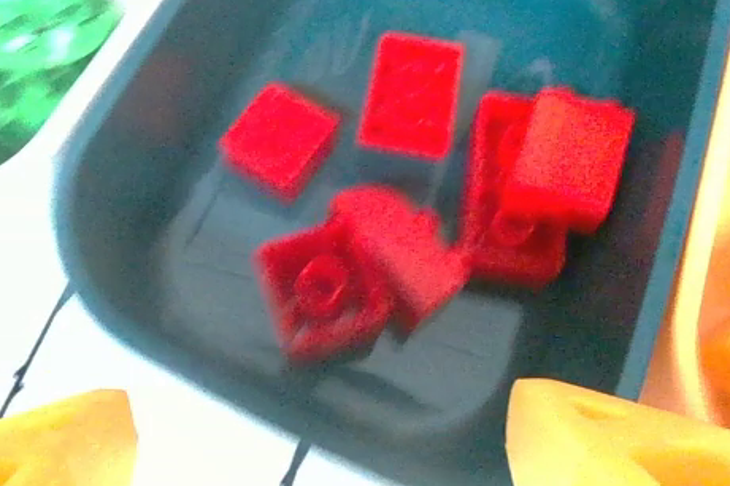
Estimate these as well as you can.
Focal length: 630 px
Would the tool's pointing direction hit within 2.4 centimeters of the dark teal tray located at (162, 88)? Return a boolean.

False

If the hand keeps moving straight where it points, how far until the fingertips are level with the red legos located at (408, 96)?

Something like 15.5 centimeters.

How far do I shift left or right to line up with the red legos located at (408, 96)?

For the red legos located at (408, 96): 3.6 centimeters right.

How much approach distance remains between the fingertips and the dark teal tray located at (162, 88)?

About 13.1 centimeters along the axis.

